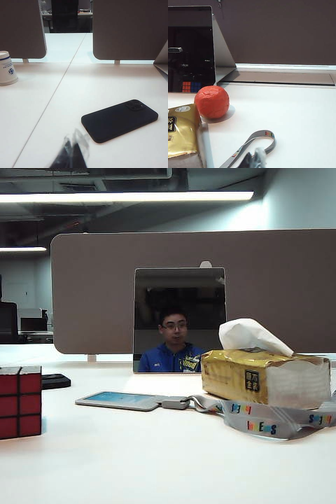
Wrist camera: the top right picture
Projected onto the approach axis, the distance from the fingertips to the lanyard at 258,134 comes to 7 in.
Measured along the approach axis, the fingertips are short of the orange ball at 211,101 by 9 in.
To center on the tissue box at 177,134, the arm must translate left.
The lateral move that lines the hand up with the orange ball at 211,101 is 4 in to the left.
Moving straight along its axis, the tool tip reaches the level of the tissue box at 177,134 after 5 in.
